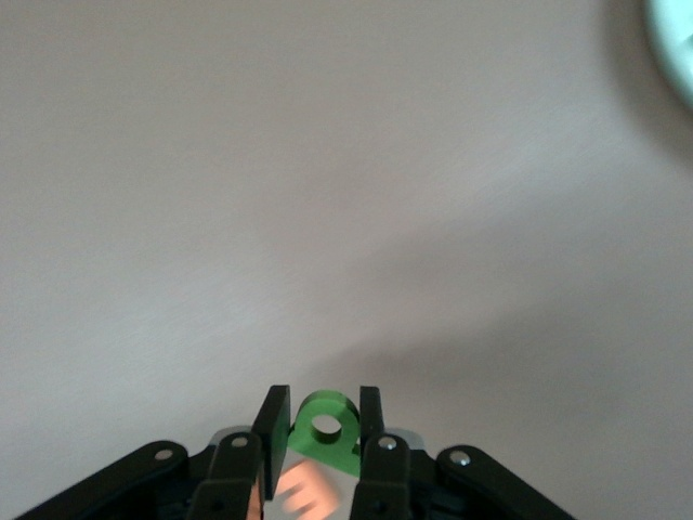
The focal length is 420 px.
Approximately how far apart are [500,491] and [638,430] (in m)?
0.189

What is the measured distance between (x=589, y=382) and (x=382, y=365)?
0.382 feet

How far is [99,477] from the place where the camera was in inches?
3.94

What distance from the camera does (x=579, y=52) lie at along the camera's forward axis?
244mm

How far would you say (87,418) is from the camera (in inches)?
9.28

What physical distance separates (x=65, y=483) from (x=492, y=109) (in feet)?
1.059

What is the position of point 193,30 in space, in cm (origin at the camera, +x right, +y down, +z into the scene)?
(-9.3, -13.9, 24.8)

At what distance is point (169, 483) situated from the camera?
0.341ft

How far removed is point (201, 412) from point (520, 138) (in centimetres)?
24.0

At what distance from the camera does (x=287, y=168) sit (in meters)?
0.242

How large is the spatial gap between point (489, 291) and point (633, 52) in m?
0.164

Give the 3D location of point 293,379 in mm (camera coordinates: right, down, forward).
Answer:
(-31, 65, 235)

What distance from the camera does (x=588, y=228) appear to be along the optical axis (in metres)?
0.238

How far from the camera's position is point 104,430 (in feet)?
0.772

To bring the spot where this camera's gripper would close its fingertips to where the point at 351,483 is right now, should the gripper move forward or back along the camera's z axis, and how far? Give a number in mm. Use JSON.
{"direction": "forward", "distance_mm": 64}

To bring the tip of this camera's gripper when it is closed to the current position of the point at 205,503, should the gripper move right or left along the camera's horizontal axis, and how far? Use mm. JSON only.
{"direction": "left", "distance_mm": 19}

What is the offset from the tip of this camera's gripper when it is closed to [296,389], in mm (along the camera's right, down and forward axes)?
(-20, 8, 71)

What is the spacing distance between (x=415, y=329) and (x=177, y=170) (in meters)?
0.165

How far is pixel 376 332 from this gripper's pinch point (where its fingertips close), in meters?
0.080

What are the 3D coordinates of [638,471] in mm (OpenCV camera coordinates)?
(160, 115, 230)

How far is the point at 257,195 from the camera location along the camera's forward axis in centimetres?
24.2

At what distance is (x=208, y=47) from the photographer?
0.247 meters
